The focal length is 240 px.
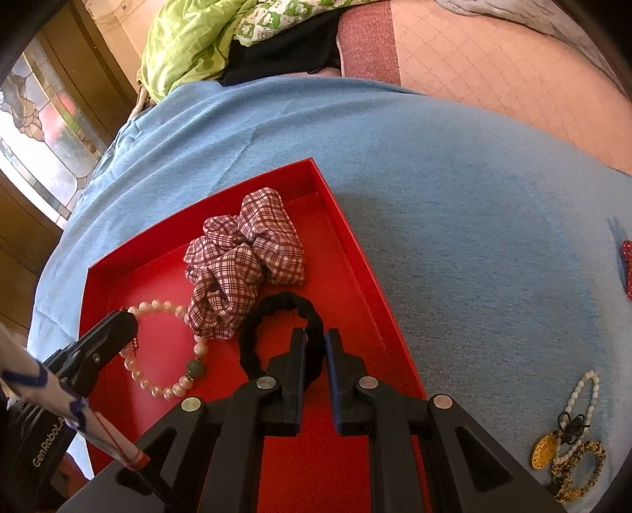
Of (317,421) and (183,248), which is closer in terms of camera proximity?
(317,421)

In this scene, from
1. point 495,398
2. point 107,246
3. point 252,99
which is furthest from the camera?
point 252,99

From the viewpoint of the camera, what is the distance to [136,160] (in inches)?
11.13

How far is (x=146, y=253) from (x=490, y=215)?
0.29 meters

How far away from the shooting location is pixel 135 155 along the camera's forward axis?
0.29 meters

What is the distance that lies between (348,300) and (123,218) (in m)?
0.28

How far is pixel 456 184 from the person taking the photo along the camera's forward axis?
0.17m

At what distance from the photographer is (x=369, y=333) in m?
0.13

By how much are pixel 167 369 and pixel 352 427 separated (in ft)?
0.46

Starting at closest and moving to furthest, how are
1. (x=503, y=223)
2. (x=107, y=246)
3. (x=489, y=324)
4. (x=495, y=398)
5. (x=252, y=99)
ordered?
(x=495, y=398)
(x=489, y=324)
(x=503, y=223)
(x=107, y=246)
(x=252, y=99)

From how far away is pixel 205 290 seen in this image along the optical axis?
126 mm

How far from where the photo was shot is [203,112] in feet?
0.90

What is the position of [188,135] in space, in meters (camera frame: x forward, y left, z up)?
(0.274, 0.176, 0.196)

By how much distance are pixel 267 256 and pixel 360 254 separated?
53 millimetres

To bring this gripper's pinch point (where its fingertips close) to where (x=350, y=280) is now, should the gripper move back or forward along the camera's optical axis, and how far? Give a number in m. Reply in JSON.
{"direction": "forward", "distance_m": 0.019}

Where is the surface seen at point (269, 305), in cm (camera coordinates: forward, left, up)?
(14.1, 2.5, -2.0)

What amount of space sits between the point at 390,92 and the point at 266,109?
183 millimetres

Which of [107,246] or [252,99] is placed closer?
[107,246]

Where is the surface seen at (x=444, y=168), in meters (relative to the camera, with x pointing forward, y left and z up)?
(0.180, -0.119, 0.094)

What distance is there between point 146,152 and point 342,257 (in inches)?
14.05

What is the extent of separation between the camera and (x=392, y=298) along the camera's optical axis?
141mm

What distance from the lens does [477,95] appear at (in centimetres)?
23.4

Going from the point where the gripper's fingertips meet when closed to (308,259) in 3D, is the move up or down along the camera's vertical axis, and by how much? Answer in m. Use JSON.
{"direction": "up", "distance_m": 0.045}

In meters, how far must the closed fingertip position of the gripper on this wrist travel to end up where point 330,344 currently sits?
0.03

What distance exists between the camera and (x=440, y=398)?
0.218 feet

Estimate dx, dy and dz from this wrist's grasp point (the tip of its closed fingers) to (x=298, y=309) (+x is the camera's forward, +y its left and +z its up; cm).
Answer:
(0.9, 0.9, 1.5)

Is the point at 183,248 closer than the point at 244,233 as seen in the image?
No
